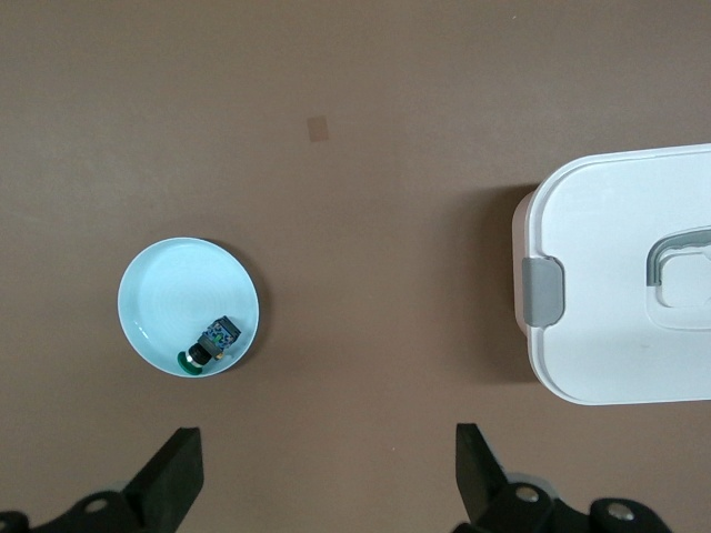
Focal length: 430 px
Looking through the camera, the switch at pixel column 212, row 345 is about 545 millimeters away.
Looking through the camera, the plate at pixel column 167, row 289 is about 570 millimeters away.
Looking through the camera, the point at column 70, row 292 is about 579 millimeters away.
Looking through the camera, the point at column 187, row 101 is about 536 millimeters away.
